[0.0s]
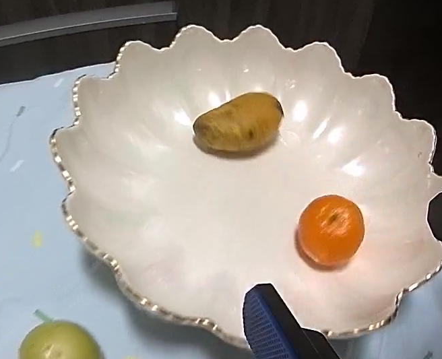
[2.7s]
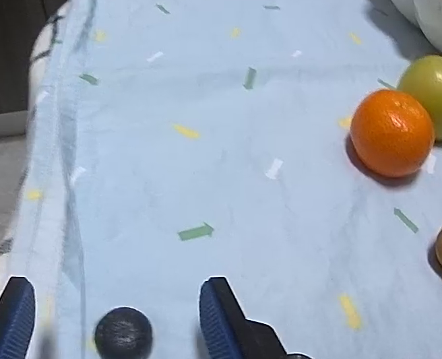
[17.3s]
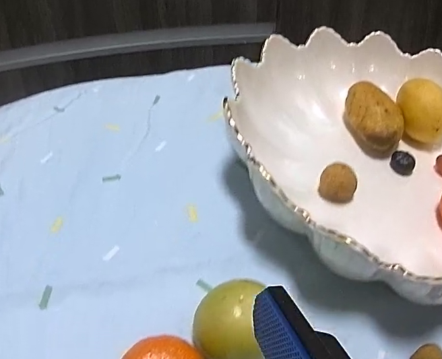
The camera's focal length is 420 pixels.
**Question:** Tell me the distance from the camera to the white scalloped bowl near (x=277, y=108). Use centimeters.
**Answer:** 34.3 centimetres.

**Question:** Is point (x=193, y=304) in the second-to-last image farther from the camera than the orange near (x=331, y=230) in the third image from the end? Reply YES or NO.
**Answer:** NO.

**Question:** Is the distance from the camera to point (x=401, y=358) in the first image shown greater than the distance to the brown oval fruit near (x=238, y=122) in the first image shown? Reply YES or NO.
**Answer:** NO.

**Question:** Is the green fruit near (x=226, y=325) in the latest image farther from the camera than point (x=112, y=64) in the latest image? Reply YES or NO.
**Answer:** NO.

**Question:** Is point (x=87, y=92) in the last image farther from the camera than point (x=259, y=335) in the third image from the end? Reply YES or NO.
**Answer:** YES.

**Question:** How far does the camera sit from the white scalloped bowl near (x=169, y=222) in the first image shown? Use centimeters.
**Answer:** 29.2 centimetres.

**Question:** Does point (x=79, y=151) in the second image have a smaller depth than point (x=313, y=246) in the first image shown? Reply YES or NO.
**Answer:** YES.

